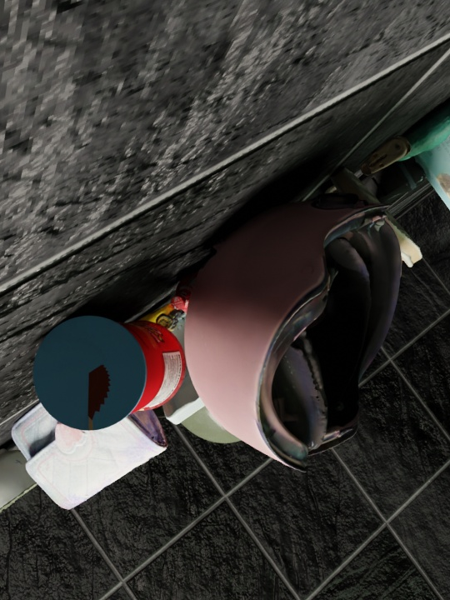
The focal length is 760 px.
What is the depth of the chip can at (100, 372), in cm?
64.1
